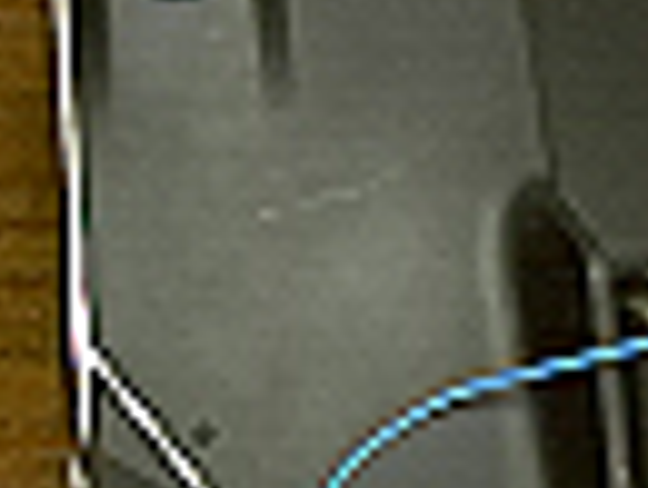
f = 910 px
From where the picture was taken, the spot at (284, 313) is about 41.8 centimetres away.
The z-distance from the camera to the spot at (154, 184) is 42.8 centimetres.
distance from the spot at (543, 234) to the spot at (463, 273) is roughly 4.3 centimetres
